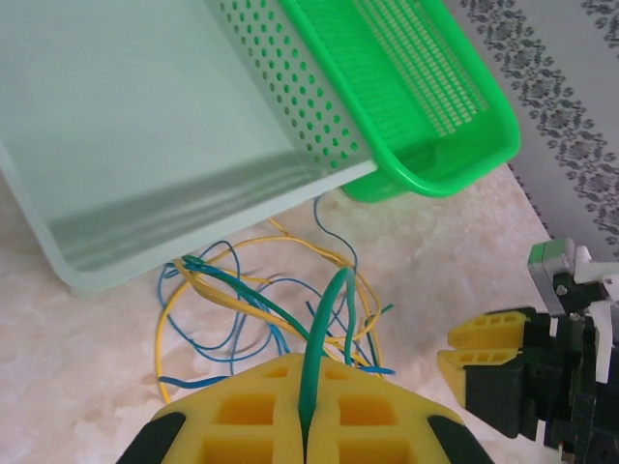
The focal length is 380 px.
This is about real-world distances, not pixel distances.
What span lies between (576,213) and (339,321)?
0.520 m

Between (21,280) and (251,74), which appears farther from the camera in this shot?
(251,74)

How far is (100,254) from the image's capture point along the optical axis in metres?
0.266

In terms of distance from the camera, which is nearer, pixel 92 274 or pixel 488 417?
pixel 92 274

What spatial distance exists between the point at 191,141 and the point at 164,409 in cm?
30.2

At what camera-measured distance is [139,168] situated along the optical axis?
0.304 m

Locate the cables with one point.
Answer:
(319,333)

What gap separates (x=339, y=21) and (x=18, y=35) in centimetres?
37.8

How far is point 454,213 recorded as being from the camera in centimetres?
49.2

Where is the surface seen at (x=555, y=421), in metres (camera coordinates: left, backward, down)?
(-0.153, -0.227, 0.113)

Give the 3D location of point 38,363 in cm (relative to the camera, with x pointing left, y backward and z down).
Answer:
(16.1, -22.8, 7.8)

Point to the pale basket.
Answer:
(145, 116)

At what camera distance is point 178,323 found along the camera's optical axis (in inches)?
10.89

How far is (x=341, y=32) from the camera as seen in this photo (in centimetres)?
51.2

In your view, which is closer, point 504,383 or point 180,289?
point 504,383

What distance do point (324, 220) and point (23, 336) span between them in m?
0.256

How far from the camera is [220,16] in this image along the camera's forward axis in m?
0.398

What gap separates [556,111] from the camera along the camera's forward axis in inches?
23.95

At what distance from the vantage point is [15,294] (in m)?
0.236
